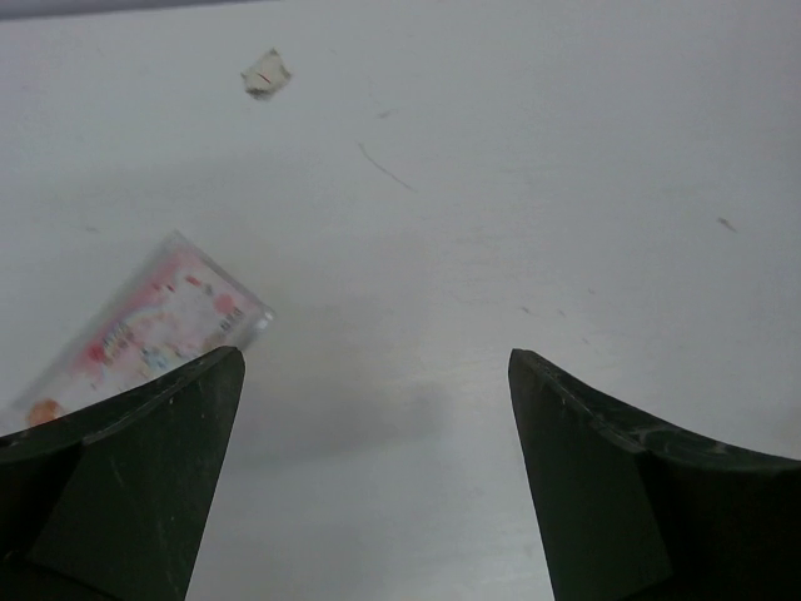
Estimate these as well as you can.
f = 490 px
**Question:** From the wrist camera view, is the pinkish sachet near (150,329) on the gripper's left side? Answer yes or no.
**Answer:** yes

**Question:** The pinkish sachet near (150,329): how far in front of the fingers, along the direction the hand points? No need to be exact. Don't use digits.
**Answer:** fifty-nine millimetres

